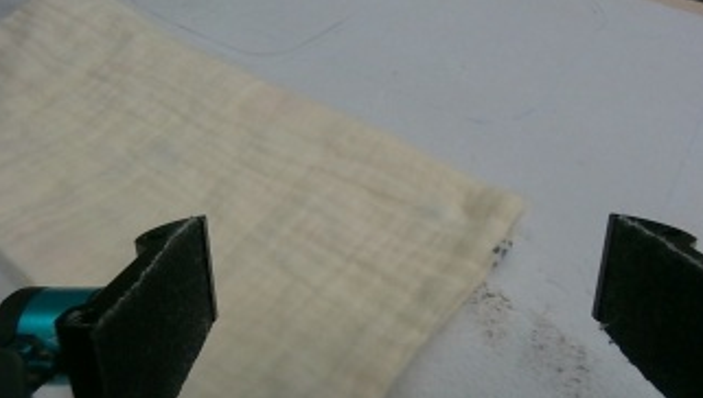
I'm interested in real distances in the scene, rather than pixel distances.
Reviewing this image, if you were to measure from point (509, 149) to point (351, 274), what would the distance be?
4.04 inches

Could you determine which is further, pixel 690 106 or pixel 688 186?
pixel 690 106

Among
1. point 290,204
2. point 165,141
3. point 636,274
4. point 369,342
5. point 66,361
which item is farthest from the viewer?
point 165,141

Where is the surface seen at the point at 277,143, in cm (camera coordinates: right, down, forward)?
(-3.5, -2.6, 22.6)

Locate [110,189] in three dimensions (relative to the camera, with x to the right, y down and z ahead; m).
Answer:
(-0.103, -0.004, 0.204)

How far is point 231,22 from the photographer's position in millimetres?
305

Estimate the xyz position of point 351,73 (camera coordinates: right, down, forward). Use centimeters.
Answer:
(0.0, -6.9, 26.7)

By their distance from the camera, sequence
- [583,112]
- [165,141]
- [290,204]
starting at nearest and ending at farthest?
1. [290,204]
2. [165,141]
3. [583,112]

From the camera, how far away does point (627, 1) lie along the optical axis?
1.094ft

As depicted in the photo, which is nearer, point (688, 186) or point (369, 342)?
point (369, 342)

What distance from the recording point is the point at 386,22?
1.007 ft

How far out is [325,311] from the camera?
6.50 inches

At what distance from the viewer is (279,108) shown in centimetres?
24.4

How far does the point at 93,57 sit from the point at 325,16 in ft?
0.46

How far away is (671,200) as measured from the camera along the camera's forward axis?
0.20 meters

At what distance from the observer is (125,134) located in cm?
22.8

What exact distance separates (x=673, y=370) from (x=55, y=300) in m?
0.10

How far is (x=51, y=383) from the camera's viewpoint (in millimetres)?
66

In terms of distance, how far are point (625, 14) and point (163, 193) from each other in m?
0.31

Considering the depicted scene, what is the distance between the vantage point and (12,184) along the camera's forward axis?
205mm

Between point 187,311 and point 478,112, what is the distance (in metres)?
0.19

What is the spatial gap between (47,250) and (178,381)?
131 millimetres

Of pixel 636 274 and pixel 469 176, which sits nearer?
pixel 636 274
